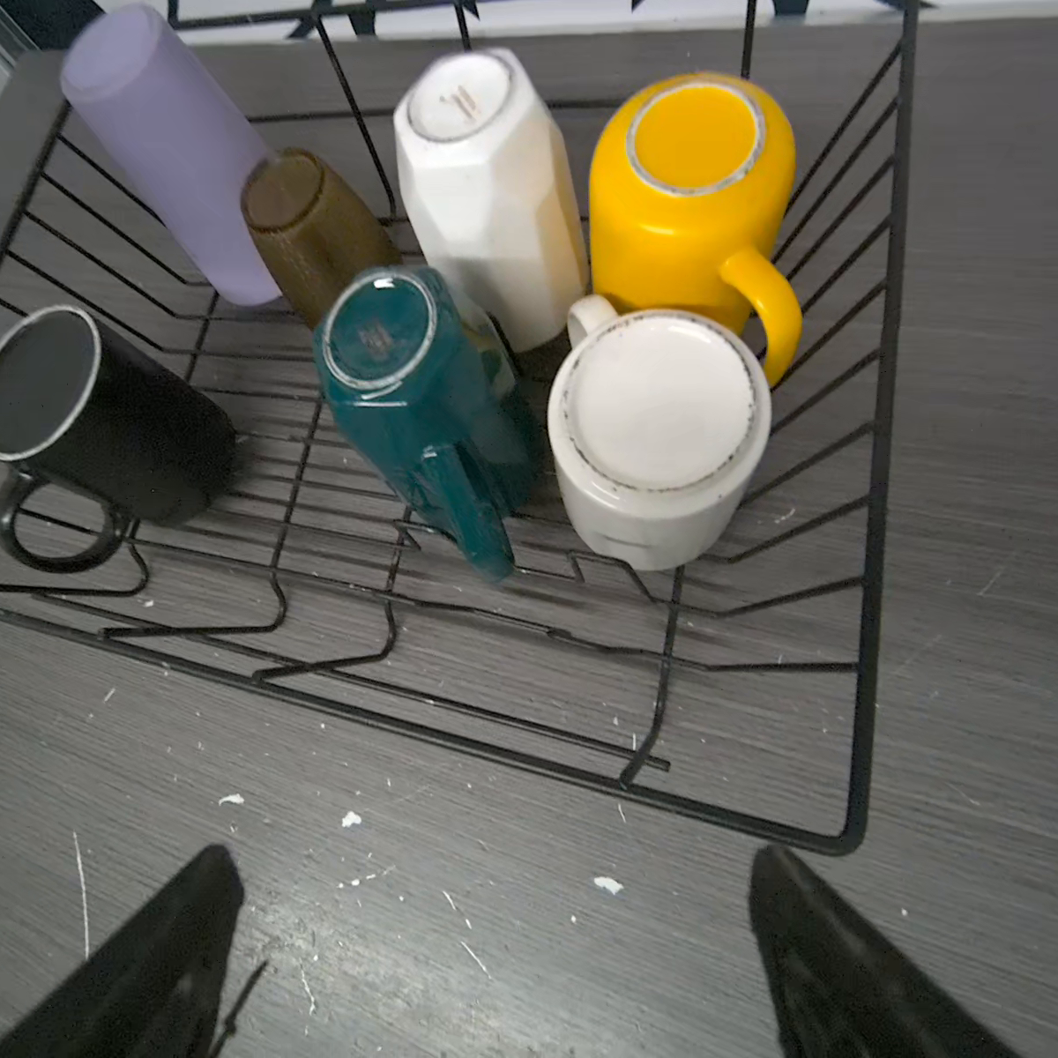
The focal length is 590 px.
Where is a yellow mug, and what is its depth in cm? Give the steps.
Position in the image: (689, 185)
Endpoints: (591, 235), (778, 227)
Size in pixels = sqrt((778 - 591)**2 + (235 - 227)**2) = 187 px
True size ~ 7.3 cm
Distance from the camera = focal length * true size / size in pixels = 590 * 7.3 / 187 = 23.0 cm
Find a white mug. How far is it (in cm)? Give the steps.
Position in the image: (660, 391)
Endpoints: (548, 416), (758, 461)
Size in pixels = sqrt((758 - 548)**2 + (461 - 416)**2) = 215 px
True size ~ 7.9 cm
Distance from the camera = focal length * true size / size in pixels = 590 * 7.9 / 215 = 21.7 cm
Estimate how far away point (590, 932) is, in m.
0.276
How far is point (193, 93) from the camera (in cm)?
30.6
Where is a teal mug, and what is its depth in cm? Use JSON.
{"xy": [413, 361], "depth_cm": 21.5}
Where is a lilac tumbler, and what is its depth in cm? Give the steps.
Position in the image: (167, 122)
Endpoints: (140, 194), (242, 114)
Size in pixels = sqrt((242 - 140)**2 + (194 - 114)**2) = 130 px
True size ~ 6.9 cm
Distance from the camera = focal length * true size / size in pixels = 590 * 6.9 / 130 = 31.3 cm
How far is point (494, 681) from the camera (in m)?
0.318
